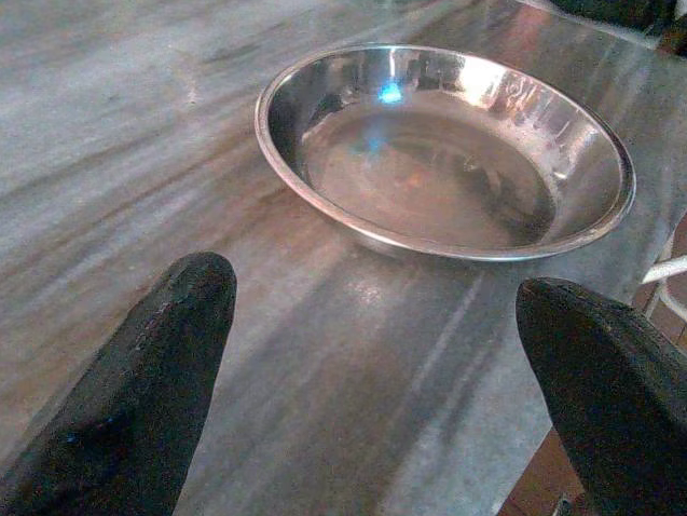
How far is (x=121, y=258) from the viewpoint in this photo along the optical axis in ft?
0.501

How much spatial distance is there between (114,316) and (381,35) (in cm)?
25.6

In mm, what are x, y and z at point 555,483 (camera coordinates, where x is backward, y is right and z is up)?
(-101, 50, -52)

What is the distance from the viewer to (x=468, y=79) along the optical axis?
236 millimetres

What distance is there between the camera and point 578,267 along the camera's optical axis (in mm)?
173

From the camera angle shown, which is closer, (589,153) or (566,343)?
(566,343)

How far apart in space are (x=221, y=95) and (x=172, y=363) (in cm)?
19.4

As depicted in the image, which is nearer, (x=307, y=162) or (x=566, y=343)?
(x=566, y=343)

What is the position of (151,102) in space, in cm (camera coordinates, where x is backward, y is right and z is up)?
(-22.0, -9.6, 7.8)

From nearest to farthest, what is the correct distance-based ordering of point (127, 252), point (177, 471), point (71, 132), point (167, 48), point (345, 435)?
1. point (177, 471)
2. point (345, 435)
3. point (127, 252)
4. point (71, 132)
5. point (167, 48)

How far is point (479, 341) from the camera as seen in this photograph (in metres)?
0.144

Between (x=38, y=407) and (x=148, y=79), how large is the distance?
0.181 metres

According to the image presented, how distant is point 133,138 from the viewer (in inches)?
7.77

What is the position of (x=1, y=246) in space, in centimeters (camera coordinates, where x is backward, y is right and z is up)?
(-15.1, -11.8, 0.4)

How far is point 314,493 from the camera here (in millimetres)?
109

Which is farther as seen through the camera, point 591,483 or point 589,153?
point 589,153

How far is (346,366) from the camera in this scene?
0.440ft

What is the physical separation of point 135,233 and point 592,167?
0.195m

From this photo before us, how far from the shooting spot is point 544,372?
8.9 cm

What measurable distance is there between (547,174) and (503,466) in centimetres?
14.5

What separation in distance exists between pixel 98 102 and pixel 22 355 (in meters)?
0.140

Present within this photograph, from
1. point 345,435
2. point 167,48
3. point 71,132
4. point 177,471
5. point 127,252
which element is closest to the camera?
point 177,471

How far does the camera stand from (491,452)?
0.120 m
